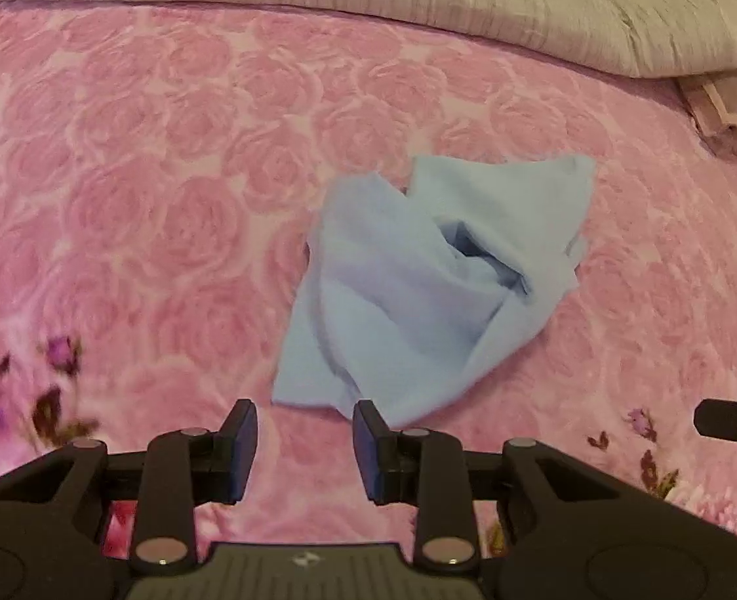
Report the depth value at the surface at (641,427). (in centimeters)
About 49.7 centimeters from the camera.
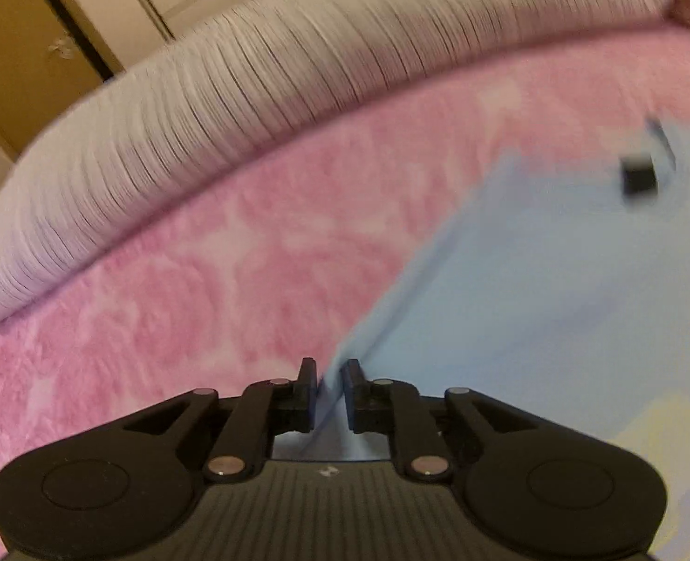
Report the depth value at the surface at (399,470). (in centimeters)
About 6.1 centimeters from the camera.
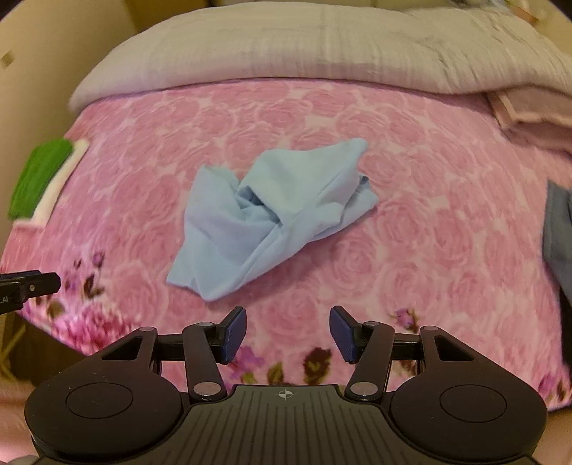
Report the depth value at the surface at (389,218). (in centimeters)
About 46.9 centimeters from the camera.
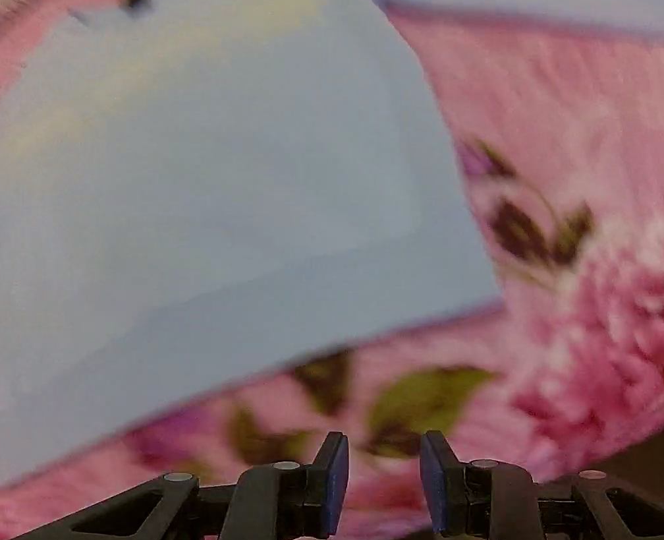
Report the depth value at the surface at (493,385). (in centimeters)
About 27.0 centimeters from the camera.
